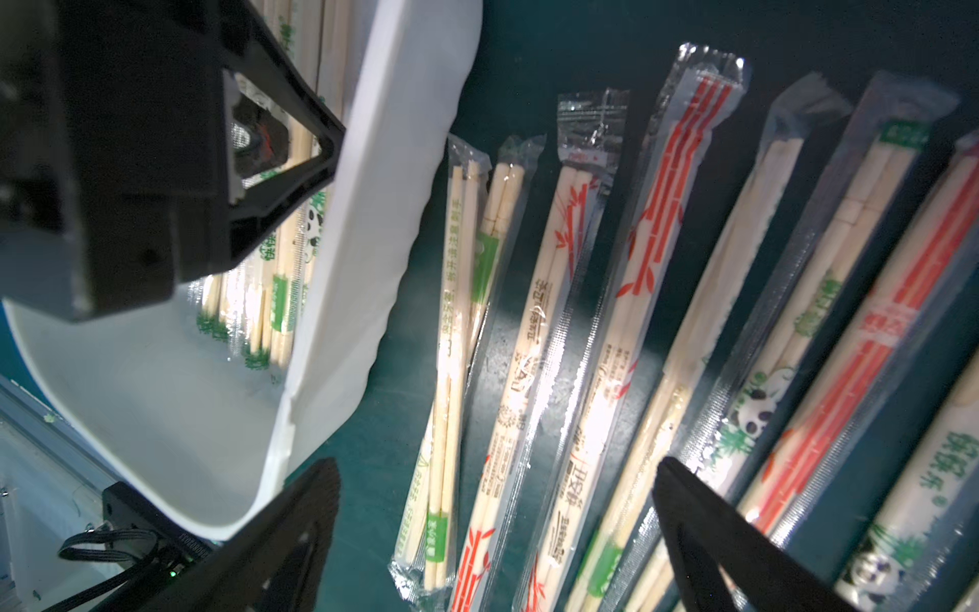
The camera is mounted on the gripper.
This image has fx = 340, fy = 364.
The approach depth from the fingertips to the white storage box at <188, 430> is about 52 mm.
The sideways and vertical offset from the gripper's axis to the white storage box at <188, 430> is 141 mm left and 37 mm down.
